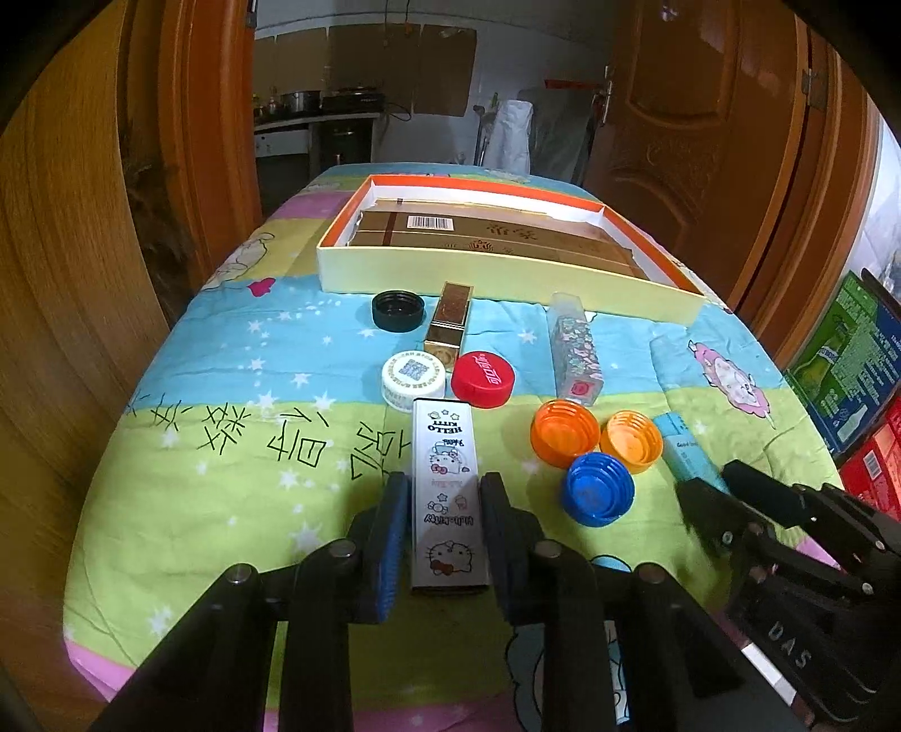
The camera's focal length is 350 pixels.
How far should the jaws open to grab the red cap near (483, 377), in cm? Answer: 2.9 cm.
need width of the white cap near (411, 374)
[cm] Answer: 2.8 cm.
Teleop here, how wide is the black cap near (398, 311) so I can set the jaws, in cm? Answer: 2.9 cm.
